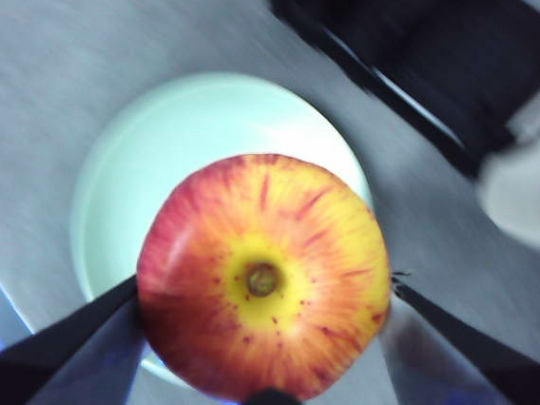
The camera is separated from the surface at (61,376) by 9 centimetres.
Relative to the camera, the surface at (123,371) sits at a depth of 11 centimetres.
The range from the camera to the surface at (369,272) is 11 centimetres.
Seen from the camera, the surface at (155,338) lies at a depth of 12 centimetres.
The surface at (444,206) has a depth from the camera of 28 centimetres.
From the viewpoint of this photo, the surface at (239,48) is 32 centimetres away.
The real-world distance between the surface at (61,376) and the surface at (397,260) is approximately 23 centimetres.
